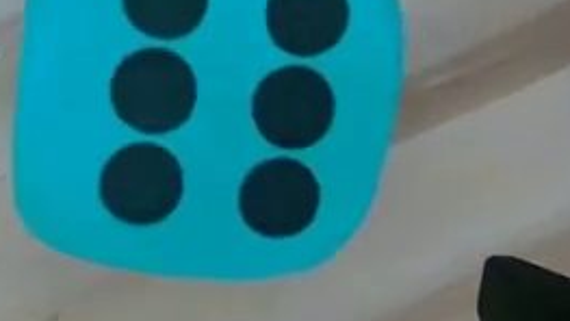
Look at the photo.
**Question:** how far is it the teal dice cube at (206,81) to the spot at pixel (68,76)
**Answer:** Just about 2.7cm.

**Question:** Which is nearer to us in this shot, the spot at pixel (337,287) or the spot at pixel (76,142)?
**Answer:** Looks like the spot at pixel (76,142).

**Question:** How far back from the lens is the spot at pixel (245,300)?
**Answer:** I'd say 23.4cm.

